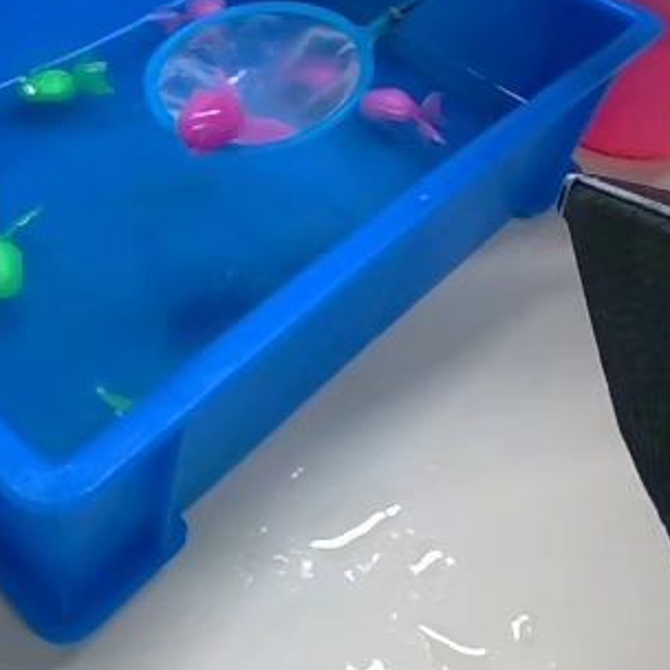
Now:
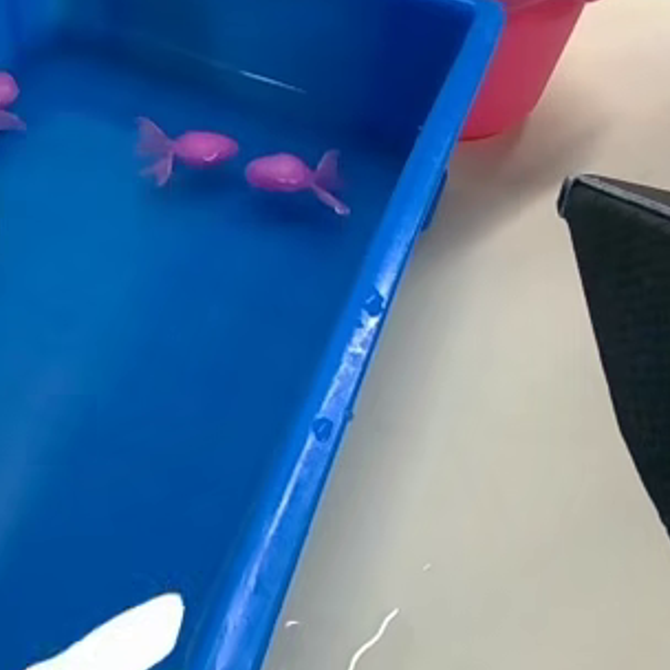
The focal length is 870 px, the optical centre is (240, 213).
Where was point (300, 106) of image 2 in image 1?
[461, 84]
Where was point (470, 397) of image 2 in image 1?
[524, 356]
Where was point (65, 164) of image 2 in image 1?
hidden
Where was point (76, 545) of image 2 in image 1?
[147, 348]
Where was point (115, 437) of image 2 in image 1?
[206, 285]
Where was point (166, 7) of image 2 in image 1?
out of view
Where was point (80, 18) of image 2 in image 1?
out of view
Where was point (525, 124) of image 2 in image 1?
out of view
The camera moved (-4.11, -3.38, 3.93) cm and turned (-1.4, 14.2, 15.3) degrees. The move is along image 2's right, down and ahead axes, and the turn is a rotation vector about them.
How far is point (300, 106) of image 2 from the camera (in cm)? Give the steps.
In image 1: (461, 84)
Lens distortion: small
Corrected for the turn = (461, 84) rotated by (1.4, -14.2, -15.3) degrees = (200, 42)
Shift in x = 200 − 300 = -100 px
Pixels from centre = 200 − 240 = -40 px
Depth = (focal length × move right − pixels from centre × move ahead) ÷ shift = (870 × (-4.11) − (-40) × 3.93) ÷ (-100) = (-3575.7 − (-157.2)) ÷ (-100) = -3418.5 ÷ (-100) = 34.2 cm
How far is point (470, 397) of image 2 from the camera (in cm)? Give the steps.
In image 1: (524, 356)
Lens distortion: small
Corrected for the turn = (524, 356) rotated by (1.4, -14.2, -15.3) degrees = (324, 280)
Shift in x = 324 − 470 = -146 px
Pixels from centre = 324 − 240 = 84 px
Depth = (focal length × move right − pixels from centre × move ahead) ÷ shift = (870 × (-4.11) − 84 × 3.93) ÷ (-146) = (-3575.7 − 330.12) ÷ (-146) = -3905.82 ÷ (-146) = 26.8 cm
